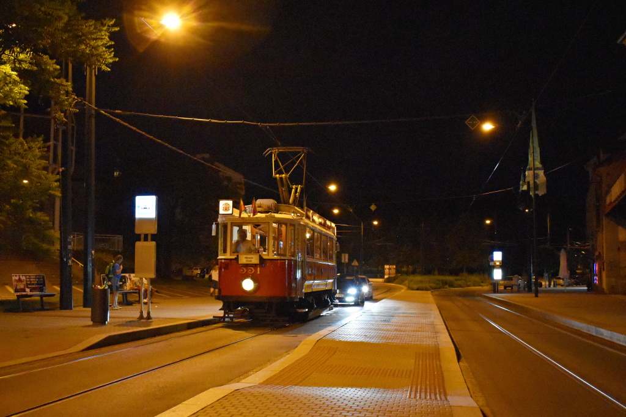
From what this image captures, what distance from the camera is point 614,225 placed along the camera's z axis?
37.3 meters

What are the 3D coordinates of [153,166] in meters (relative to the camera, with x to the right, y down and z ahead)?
(-11.12, -2.94, 39.12)

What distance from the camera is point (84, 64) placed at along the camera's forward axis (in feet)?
50.5

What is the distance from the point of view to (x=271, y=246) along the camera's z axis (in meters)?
15.6

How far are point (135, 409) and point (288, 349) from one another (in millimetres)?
5409

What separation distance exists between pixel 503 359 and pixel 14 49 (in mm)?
11666

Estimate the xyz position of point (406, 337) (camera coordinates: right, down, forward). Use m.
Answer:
(2.11, 2.91, 12.64)

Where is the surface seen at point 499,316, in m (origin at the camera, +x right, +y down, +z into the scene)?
(7.57, 4.38, 22.78)

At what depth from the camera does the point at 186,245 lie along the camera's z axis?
127ft

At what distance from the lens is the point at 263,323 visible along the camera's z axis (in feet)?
55.3

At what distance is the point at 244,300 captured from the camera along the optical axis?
15.5 meters

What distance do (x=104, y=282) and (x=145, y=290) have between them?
4.52m

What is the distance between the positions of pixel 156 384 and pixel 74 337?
4696mm

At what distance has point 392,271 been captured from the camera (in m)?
68.7

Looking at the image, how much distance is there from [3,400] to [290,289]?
9.52 m

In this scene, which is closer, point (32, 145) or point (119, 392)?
point (119, 392)

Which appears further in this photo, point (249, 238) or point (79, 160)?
point (79, 160)

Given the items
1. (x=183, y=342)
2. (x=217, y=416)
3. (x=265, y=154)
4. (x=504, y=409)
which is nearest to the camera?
(x=217, y=416)

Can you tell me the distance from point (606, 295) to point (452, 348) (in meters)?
30.5

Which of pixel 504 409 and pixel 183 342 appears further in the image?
pixel 183 342

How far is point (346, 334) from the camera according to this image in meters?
13.0

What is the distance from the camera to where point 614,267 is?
3772 centimetres

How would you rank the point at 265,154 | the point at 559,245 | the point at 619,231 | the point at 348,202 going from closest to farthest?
the point at 265,154, the point at 619,231, the point at 348,202, the point at 559,245
